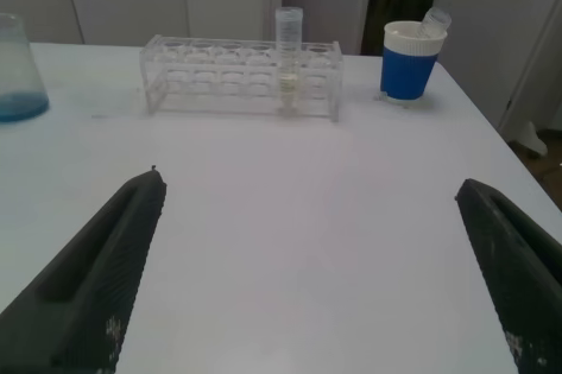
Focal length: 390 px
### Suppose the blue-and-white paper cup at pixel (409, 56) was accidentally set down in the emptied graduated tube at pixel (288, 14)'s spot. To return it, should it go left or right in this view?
right

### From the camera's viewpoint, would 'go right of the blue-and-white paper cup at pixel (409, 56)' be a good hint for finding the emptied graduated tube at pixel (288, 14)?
no

